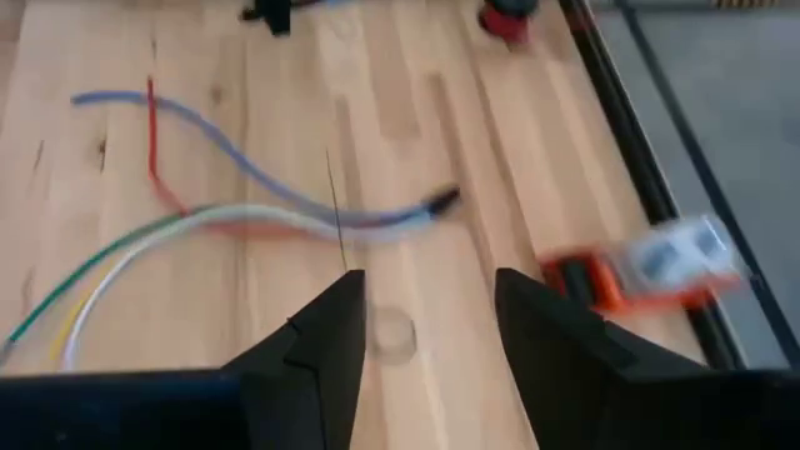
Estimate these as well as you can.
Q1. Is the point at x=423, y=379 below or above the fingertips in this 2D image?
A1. Below.

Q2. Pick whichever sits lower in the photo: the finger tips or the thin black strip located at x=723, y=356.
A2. The thin black strip located at x=723, y=356.

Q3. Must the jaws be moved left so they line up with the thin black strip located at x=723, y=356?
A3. No.

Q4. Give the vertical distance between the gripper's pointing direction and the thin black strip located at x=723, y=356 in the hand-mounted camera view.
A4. Down 20.1 centimetres.

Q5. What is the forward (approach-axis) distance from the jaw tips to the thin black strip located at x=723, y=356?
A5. 22.0 centimetres.

